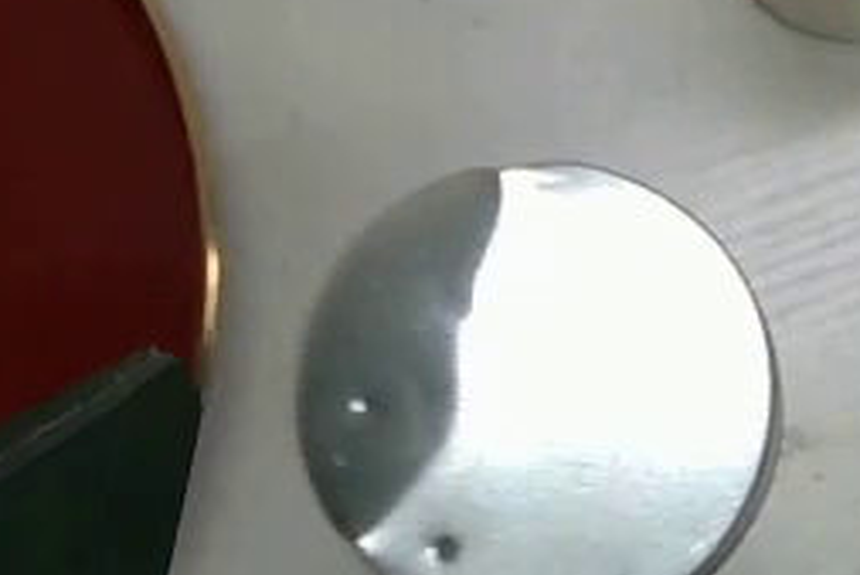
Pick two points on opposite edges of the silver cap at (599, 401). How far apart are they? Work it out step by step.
Real size: about 5.6 cm
Endpoints: (300, 401), (776, 401)
Size in the image = 776 - 300 = 476 px
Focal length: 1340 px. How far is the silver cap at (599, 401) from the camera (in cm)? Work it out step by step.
Depth = focal length * real size / size in the image = 1340 * 5.6 / 476 = 15.8 cm
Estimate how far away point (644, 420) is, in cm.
15.5
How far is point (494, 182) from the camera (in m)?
0.166
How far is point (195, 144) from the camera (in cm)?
29.7
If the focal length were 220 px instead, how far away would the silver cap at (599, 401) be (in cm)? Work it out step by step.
Depth = focal length * real size / size in the image = 220 * 5.6 / 476 = 2.6 cm
